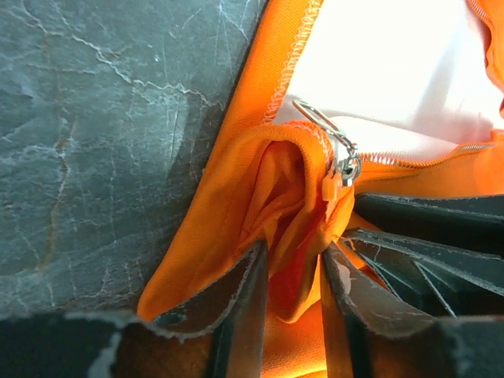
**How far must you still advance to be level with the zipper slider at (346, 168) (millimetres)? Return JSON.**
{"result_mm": 12}

